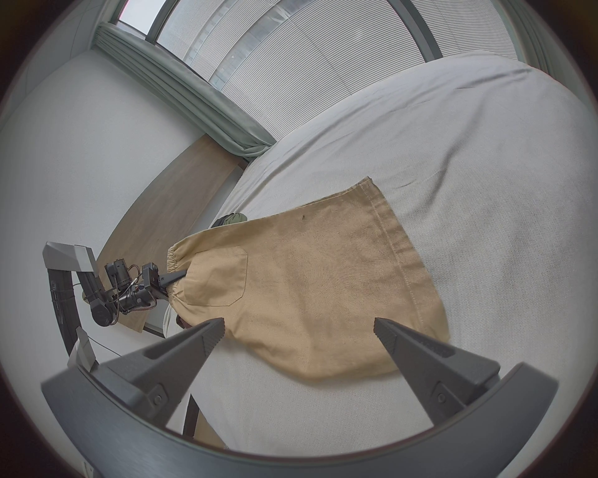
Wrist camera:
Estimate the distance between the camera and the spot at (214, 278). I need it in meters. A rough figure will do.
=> 0.28 m
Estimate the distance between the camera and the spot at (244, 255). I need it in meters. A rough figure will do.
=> 0.31 m
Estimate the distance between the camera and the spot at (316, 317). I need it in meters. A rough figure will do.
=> 0.18 m
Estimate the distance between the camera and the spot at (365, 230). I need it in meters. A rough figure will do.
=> 0.20 m
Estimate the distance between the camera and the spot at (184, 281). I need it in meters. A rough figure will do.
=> 0.27 m
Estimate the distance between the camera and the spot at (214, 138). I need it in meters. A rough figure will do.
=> 1.07 m
